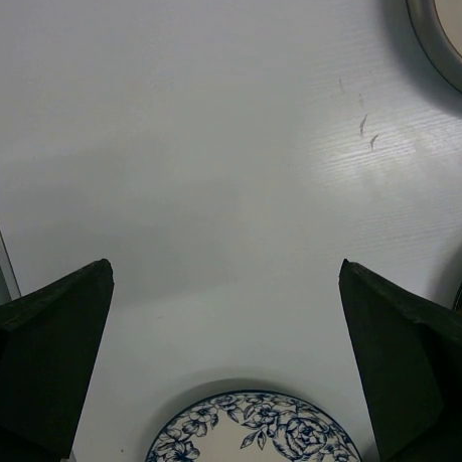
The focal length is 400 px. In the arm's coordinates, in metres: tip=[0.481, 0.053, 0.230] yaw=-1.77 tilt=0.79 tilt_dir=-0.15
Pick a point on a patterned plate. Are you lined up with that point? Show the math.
Patterned plate: pixel (253, 426)
Spot straight below the gripper: (247, 222)
Offset right in the picture: about 0.004 m
Offset up in the picture: about -0.201 m
Picture right, in the arm's axes = (cos(yaw), sin(yaw)) = (cos(-1.77), sin(-1.77)) = (-0.198, -0.980)
Picture up, in the arm's axes = (-sin(yaw), cos(yaw)) = (0.980, -0.198)
Move = offset right * picture right + offset up * picture up = 0.004 * (-0.198, -0.980) + (-0.201) * (0.980, -0.198) = (-0.198, 0.036) m
New position = tip + move = (0.481, 0.053) + (-0.198, 0.036) = (0.283, 0.089) m
Distance to move = sqrt((-0.198)^2 + 0.036^2) = 0.201 m
Lined up (within 0.02 m)? 0.201 >= 0.02, so no
